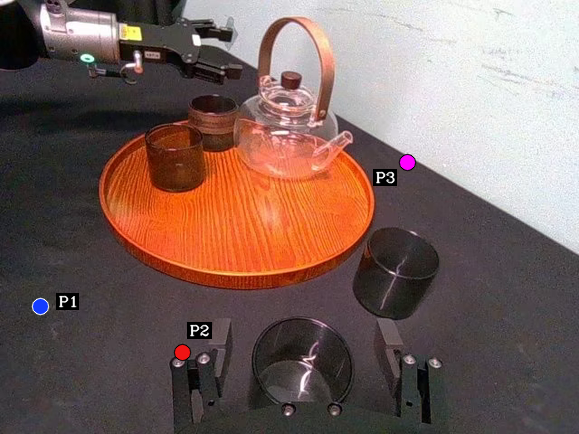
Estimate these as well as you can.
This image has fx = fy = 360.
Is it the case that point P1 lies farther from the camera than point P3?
No
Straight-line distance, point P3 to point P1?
20.0 inches
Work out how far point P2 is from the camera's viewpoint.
10.9 inches
